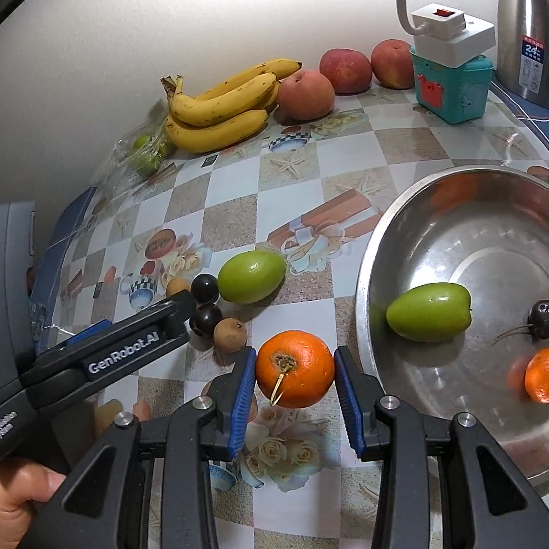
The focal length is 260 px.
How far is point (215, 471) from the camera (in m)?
0.167
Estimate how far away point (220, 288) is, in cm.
19.6
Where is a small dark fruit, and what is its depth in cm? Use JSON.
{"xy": [206, 317], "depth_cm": 19.9}
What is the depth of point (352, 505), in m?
0.130
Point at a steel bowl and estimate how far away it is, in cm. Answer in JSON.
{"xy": [495, 231], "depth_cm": 16.6}
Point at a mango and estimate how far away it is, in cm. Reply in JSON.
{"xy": [430, 311], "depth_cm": 13.7}
